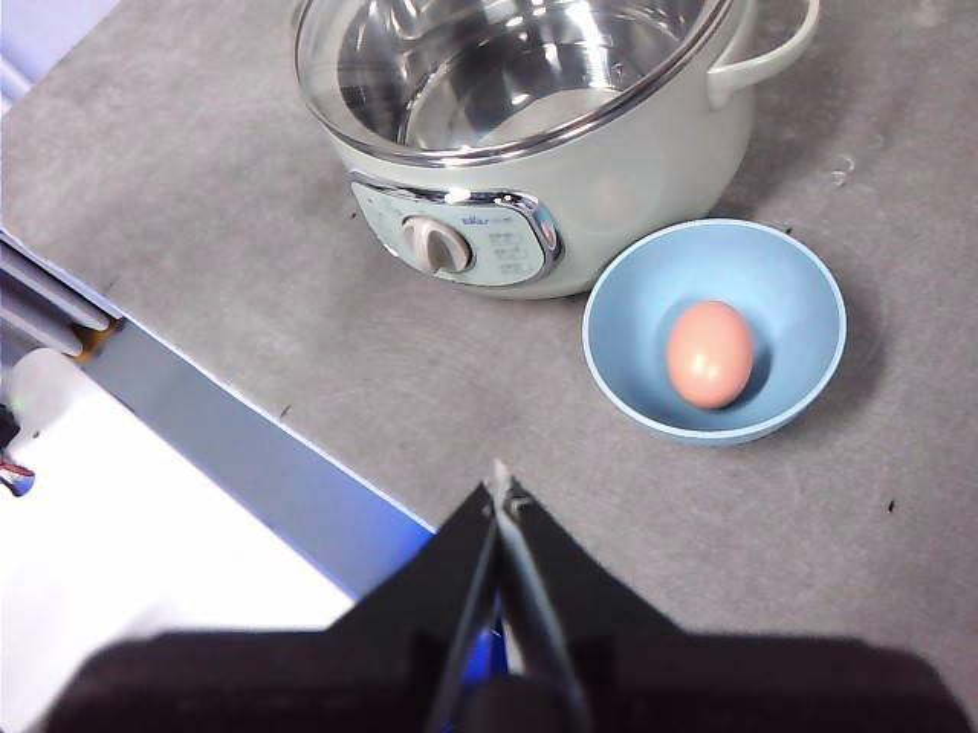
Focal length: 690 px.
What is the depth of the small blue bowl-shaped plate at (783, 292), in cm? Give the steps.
True span ≈ 11.9 cm
Edge pixels: (632, 246), (799, 413)
Span in the image = √((799 − 632)² + (413 − 246)²) = 236 px
Distance from the camera = focal length × true span / span in the image = 690 × 11.9 / 236 = 34.8 cm
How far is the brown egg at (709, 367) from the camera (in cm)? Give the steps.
True span ≈ 5.6 cm
Edge pixels: (709, 301), (709, 408)
Span in the image = 408 − 301 = 107 px
Distance from the camera = focal length × true span / span in the image = 690 × 5.6 / 107 = 36.1 cm
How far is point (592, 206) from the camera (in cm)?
33.7
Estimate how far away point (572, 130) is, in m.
0.302
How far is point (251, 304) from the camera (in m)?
0.497
